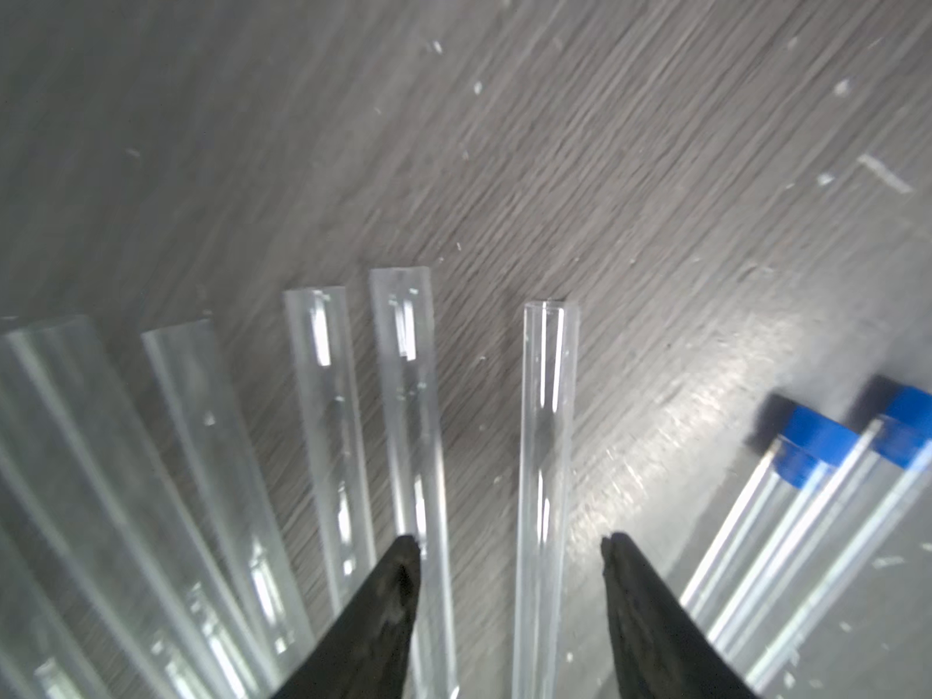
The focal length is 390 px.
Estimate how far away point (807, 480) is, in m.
0.111
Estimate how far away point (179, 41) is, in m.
0.104
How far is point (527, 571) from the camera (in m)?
0.131
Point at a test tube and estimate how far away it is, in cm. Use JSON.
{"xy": [550, 316], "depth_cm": 11.5}
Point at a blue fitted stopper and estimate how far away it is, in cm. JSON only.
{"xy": [818, 440], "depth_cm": 10.9}
